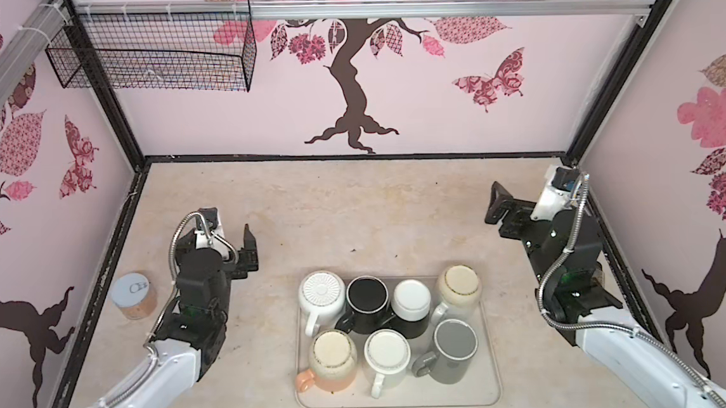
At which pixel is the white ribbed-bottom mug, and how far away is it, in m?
(322, 294), 0.880 m
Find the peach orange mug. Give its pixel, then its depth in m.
(333, 353), 0.801 m
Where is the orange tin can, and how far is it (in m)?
(132, 293), 0.919 m
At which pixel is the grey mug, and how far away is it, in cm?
(456, 342), 79.2 cm
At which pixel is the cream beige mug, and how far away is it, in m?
(458, 286), 0.889 m
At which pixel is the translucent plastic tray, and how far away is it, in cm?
(480, 386), 85.5 cm
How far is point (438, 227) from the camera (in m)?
1.10
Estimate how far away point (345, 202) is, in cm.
114.4
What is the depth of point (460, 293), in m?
0.88
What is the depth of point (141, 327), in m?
0.93
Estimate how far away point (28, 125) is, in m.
0.84
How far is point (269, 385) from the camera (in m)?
0.85
